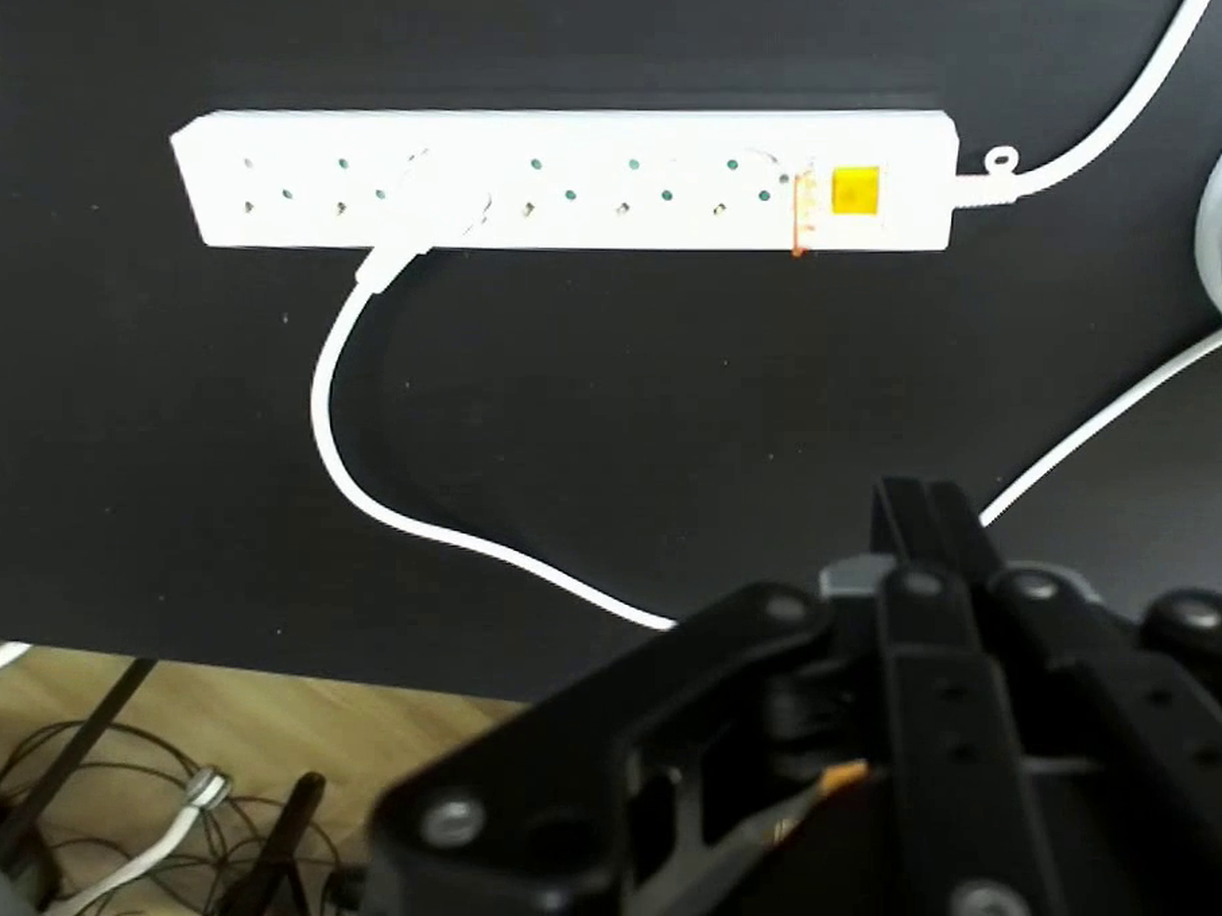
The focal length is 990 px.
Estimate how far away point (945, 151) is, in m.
0.39
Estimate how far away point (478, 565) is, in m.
0.57
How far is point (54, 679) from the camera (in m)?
1.56
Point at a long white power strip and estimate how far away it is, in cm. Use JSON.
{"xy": [582, 179], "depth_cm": 42.3}
